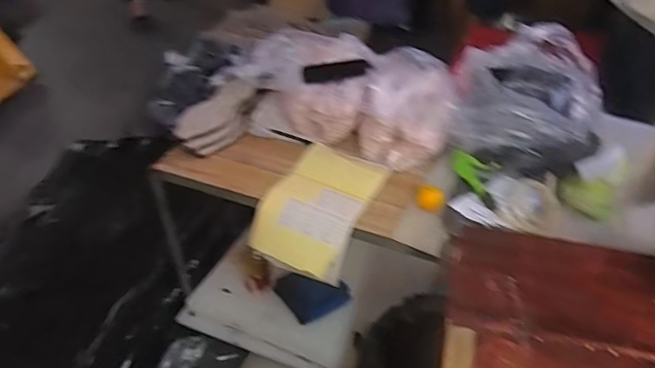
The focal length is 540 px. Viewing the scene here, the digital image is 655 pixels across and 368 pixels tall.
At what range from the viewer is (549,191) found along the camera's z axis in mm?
1084

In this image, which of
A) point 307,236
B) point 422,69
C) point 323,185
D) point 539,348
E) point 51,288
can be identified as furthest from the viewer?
point 51,288

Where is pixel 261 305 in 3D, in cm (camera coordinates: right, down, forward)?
(-18.0, 33.6, 147.6)

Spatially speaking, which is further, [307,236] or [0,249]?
[0,249]

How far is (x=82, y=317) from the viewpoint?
1.580 metres

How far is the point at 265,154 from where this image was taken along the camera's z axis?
1.333 meters

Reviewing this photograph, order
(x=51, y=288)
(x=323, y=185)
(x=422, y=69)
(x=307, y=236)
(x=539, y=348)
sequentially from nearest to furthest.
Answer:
(x=539, y=348) < (x=307, y=236) < (x=323, y=185) < (x=422, y=69) < (x=51, y=288)

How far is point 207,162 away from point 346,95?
1.233 feet

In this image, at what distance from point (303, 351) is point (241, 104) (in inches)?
26.32

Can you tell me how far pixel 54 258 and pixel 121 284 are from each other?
0.203 metres

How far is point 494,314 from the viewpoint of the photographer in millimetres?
730

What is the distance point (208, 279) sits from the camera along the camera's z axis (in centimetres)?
151.8

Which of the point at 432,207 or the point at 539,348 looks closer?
the point at 539,348

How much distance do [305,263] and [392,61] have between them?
2.016 ft

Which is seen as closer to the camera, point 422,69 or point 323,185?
point 323,185

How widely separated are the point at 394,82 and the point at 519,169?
1.211 ft

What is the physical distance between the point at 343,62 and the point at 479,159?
43.5 cm

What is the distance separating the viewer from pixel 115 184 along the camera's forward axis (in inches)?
68.74

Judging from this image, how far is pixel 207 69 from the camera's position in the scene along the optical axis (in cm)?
267.5

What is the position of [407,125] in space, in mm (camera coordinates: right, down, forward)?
(188, -137, 1255)

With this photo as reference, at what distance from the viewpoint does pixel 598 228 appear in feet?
3.583

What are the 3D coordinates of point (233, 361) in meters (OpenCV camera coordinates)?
(-0.282, 0.531, 1.604)

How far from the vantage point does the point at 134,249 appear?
165.1cm
